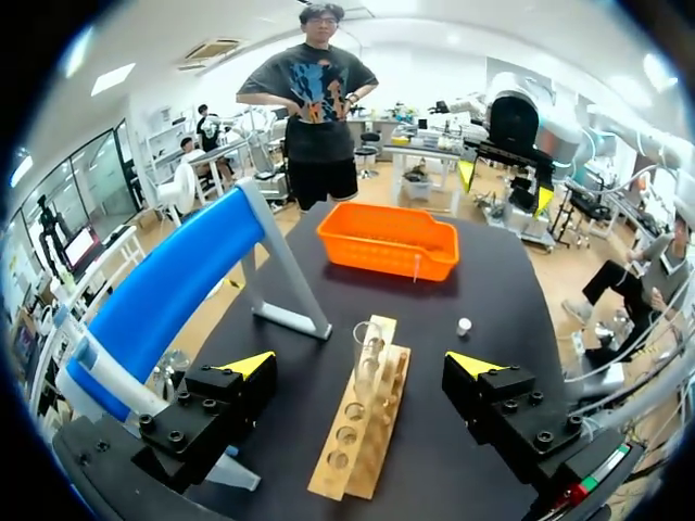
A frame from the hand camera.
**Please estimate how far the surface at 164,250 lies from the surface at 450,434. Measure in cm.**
41 cm

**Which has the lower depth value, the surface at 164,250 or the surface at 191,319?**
The surface at 164,250

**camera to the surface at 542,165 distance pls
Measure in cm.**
21 cm

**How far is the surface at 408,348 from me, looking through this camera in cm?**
35 cm

